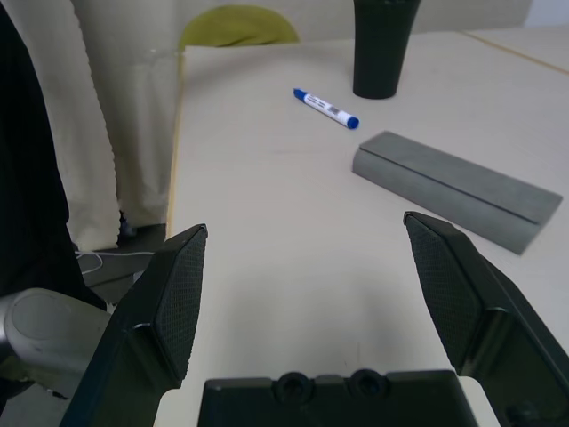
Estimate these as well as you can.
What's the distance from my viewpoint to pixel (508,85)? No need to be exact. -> ~521mm
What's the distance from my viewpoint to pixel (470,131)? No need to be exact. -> ~409mm
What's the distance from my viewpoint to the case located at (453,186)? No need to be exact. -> ~278mm
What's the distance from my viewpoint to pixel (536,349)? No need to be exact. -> ~70mm
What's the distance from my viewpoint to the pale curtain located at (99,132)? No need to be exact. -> ~1115mm
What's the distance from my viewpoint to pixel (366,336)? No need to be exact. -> ~206mm
